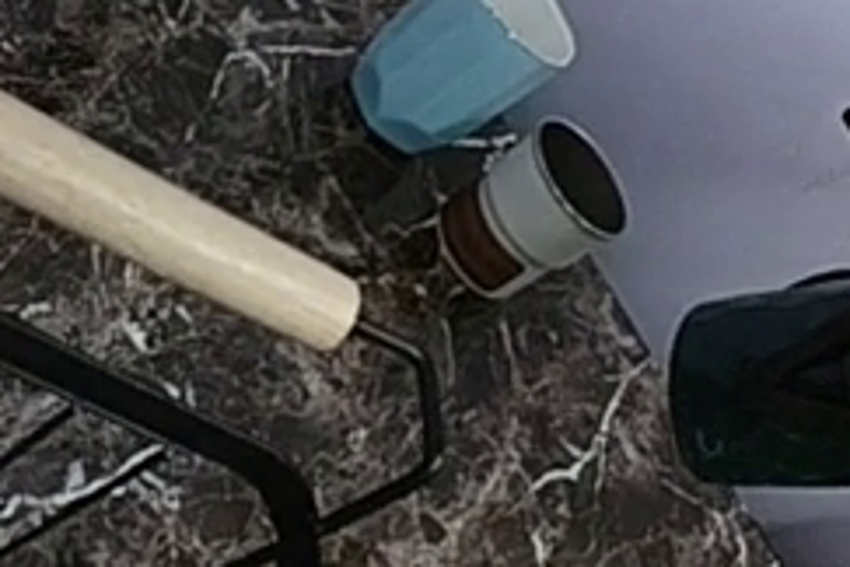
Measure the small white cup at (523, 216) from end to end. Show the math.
Actual size ≈ 11.0 cm
Opposite edges: (448, 266), (606, 162)
Apparent size = √((606 - 448)² + (266 - 162)²) = 189 px
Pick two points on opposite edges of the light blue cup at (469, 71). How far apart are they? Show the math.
Actual size ≈ 7.6 cm
Opposite edges: (413, 2), (502, 110)
Apparent size = √((502 - 413)² + (110 - 2)²) = 140 px
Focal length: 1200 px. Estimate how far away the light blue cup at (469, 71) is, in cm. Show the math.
Depth = focal length × actual size / apparent size = 1200 × 7.6 / 140 = 65.1 cm
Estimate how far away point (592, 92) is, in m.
0.852
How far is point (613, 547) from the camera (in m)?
0.619
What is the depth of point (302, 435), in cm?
50.9
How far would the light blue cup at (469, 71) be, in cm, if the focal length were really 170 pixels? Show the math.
Depth = focal length × actual size / apparent size = 170 × 7.6 / 140 = 9.2 cm
